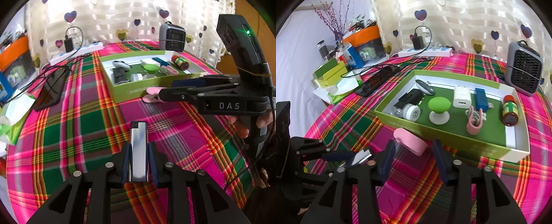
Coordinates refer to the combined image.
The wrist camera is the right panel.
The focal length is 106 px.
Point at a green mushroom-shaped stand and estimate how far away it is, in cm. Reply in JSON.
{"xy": [439, 105], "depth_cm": 15.0}
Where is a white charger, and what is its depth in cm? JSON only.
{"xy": [462, 99], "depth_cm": 16.3}
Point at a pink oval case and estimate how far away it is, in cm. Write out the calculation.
Location: (410, 140)
Endpoints: (394, 130), (425, 151)
Apparent size = √((425 - 394)² + (151 - 130)²) = 37 px
Actual size ≈ 4.9 cm
Distance = focal length × actual size / apparent size = 106 × 4.9 / 37 = 14.0 cm
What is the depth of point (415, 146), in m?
0.129
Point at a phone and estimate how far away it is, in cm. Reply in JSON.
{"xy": [378, 81], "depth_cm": 29.6}
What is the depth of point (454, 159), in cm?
8.0
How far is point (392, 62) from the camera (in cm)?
43.4
